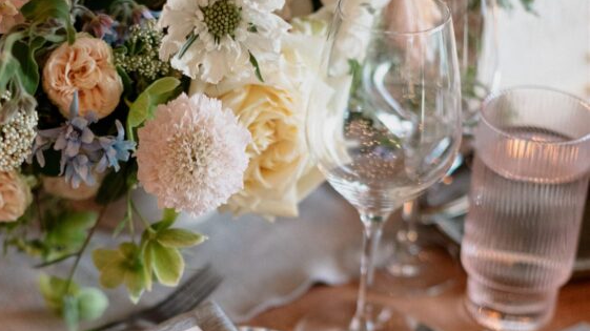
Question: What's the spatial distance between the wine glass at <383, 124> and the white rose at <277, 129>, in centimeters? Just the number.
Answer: 6.2

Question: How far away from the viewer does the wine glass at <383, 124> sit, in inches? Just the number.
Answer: 38.2

